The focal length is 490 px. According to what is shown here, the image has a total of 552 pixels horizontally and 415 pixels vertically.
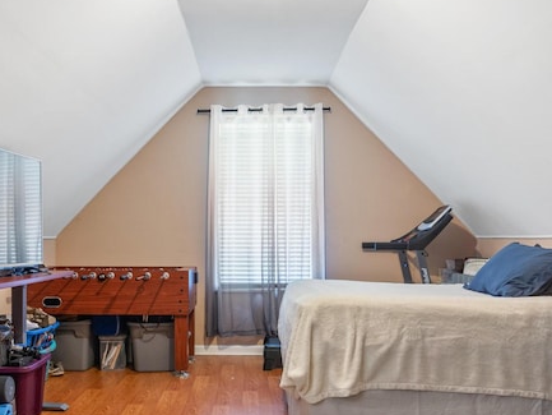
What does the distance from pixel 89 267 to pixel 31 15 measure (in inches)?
97.6

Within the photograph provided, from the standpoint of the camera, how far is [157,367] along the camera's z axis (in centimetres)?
384

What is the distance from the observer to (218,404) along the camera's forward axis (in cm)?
314

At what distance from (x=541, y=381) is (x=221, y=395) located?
1.94 meters

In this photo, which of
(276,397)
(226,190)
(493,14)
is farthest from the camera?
(226,190)

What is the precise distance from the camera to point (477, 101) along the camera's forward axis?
293 cm

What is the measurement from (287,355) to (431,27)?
6.14ft

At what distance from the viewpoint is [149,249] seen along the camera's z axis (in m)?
4.48

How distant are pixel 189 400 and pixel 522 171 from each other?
2.55m

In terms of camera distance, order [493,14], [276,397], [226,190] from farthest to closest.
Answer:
[226,190] > [276,397] > [493,14]

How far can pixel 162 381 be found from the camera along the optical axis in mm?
3612

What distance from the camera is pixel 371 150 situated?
466cm

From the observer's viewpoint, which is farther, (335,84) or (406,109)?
(335,84)

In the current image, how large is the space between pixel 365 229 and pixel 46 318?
9.25 feet

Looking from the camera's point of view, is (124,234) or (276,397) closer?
(276,397)

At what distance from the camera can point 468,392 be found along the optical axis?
7.66 ft

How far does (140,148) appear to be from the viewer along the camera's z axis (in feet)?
14.9

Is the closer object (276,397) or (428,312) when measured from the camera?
(428,312)

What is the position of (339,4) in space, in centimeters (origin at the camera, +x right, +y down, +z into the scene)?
(39, -125, 315)

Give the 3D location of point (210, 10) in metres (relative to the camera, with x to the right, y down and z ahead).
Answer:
(-0.42, -1.25, 3.19)

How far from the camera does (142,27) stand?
293 cm

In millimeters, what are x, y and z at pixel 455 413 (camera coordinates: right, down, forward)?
(844, 970, 2350)

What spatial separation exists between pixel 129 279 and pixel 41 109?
153 centimetres
